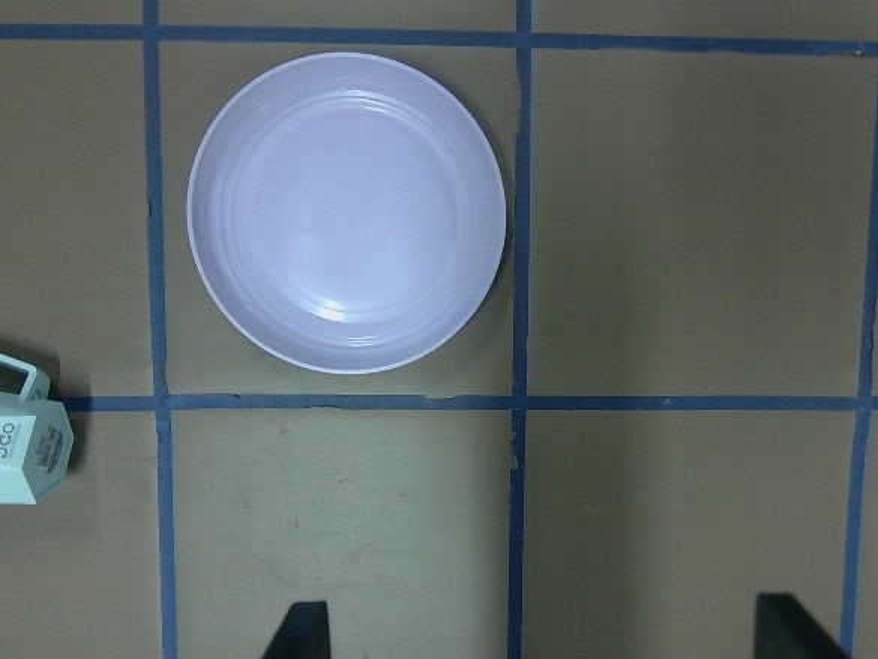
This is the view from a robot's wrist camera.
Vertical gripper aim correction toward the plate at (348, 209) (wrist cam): up
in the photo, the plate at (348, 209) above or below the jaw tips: above
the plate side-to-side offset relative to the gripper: left: 0.10 metres
